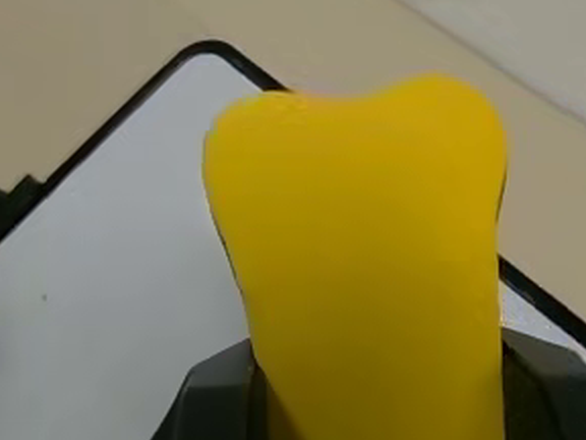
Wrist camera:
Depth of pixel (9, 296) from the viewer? roughly 23.6 cm
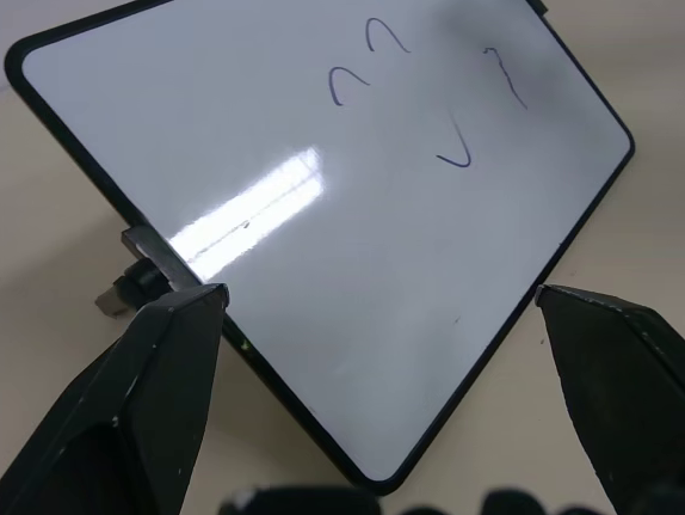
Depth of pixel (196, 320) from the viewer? roughly 8.5 cm
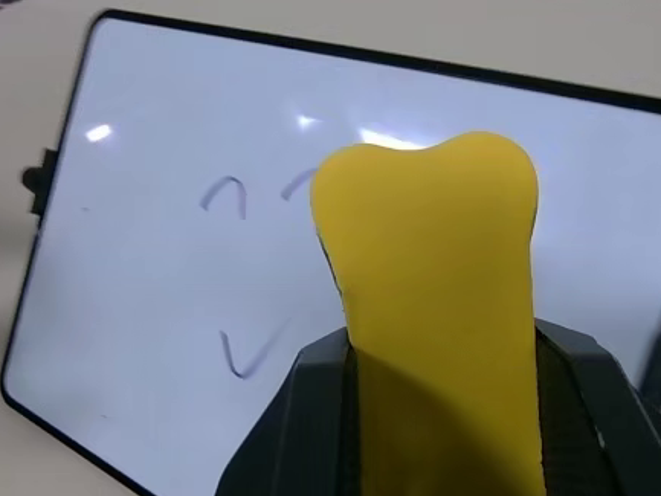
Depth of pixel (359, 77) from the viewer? roughly 22.8 cm
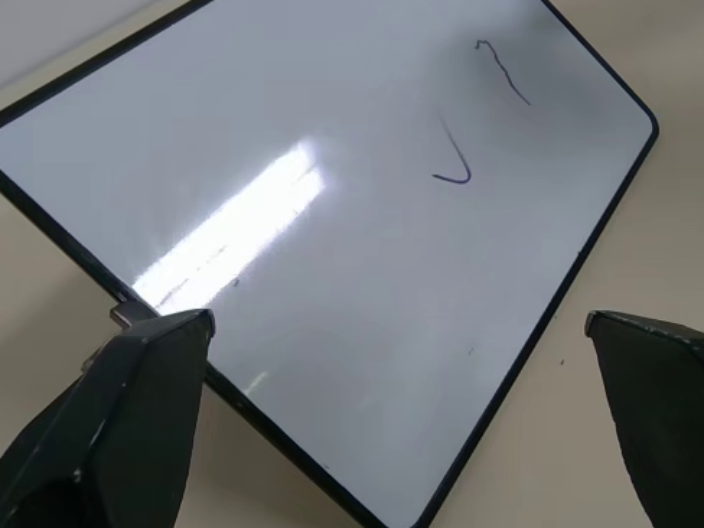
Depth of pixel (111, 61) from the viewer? roughly 20.6 cm
